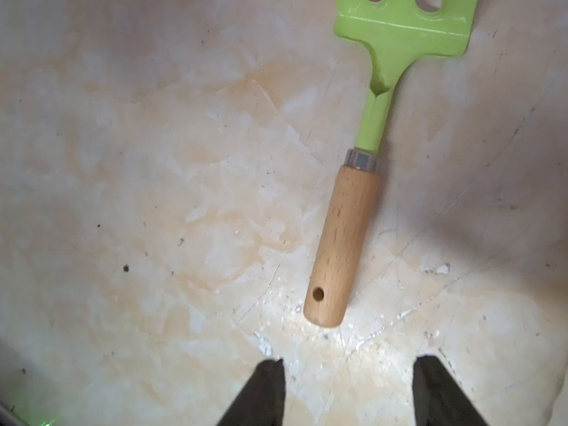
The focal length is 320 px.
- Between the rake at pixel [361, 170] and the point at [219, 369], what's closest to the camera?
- The rake at pixel [361, 170].
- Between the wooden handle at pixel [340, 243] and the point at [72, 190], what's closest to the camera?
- The wooden handle at pixel [340, 243].
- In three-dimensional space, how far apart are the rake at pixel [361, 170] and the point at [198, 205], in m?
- ~0.115 meters
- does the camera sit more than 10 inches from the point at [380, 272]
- No.
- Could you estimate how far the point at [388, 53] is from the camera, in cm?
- It's 16.1 centimeters away.
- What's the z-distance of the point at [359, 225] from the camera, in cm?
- Its depth is about 16.0 centimeters.
